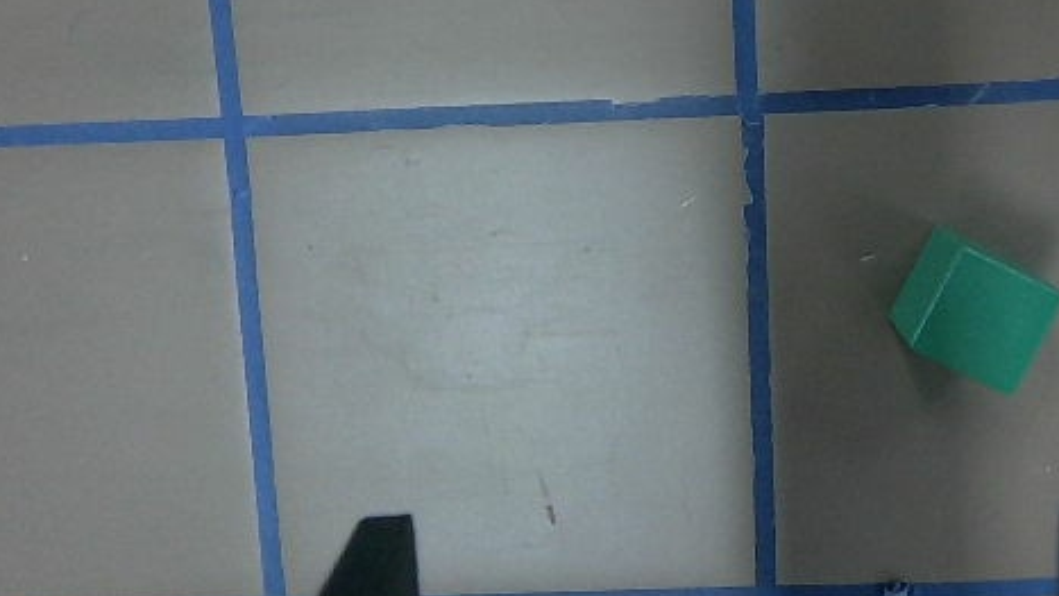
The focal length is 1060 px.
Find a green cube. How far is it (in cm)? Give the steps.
Position in the image: (971, 311)
Endpoints: (910, 278), (1037, 347)
Size in pixels = sqrt((1037 - 910)**2 + (347 - 278)**2) = 145 px
True size ~ 6.1 cm
Depth = focal length * true size / size in pixels = 1060 * 6.1 / 145 = 44.6 cm
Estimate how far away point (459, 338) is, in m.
0.507
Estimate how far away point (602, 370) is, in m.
0.506
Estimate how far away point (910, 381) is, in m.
0.502
